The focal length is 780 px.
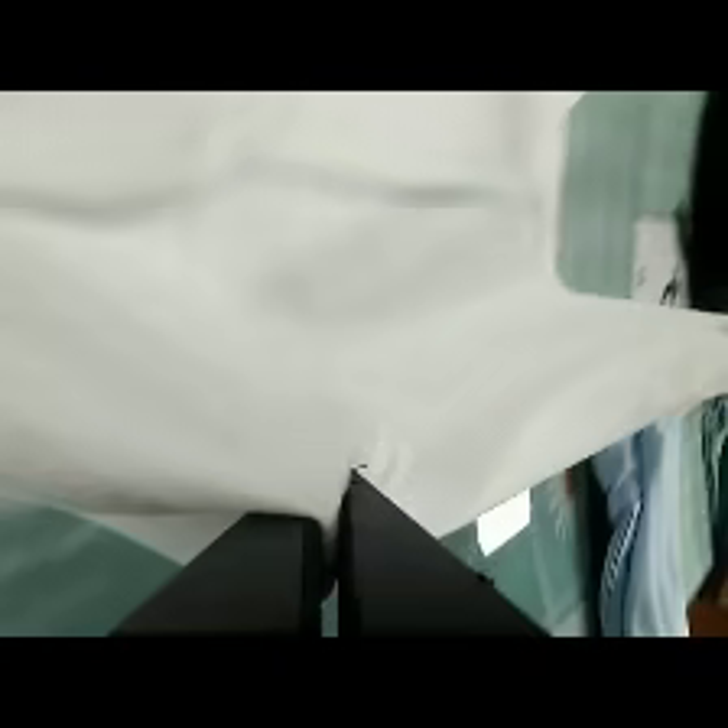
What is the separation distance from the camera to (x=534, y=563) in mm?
689

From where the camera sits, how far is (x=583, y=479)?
2.512ft

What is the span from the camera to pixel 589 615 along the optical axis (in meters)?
0.799

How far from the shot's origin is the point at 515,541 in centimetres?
65.7
